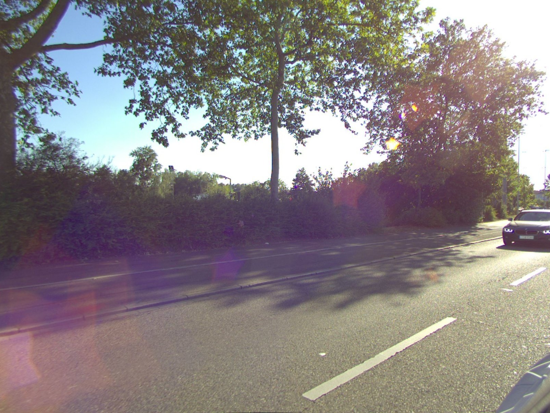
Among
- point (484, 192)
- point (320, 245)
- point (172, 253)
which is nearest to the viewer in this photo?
point (172, 253)

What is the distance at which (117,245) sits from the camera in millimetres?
8655

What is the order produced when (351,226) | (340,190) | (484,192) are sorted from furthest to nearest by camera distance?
(484,192) > (340,190) > (351,226)

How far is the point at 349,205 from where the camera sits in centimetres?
1635

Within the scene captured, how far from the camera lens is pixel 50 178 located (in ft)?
28.6

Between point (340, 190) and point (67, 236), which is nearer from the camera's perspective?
point (67, 236)

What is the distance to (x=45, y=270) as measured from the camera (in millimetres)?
6989

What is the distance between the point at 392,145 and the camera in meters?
32.6

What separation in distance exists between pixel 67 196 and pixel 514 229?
1596cm

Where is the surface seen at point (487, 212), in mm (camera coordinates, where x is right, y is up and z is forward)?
(19616, -564, 32140)

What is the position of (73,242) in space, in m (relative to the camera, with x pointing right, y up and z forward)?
(-4.79, -0.82, 7.98)

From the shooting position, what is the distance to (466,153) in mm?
25719

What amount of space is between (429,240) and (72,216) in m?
13.1

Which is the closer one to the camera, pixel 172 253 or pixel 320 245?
pixel 172 253

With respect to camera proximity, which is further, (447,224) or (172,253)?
(447,224)

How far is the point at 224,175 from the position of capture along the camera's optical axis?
23.6m

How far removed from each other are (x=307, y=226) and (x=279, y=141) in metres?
3.55

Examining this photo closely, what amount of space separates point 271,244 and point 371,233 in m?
7.28

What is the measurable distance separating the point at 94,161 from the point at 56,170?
152cm

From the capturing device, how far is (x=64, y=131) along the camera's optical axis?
29.1 ft

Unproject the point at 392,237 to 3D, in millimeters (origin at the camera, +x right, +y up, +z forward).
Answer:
(5254, -1338, 15442)

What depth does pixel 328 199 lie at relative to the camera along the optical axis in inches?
648

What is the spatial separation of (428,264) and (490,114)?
62.2 ft
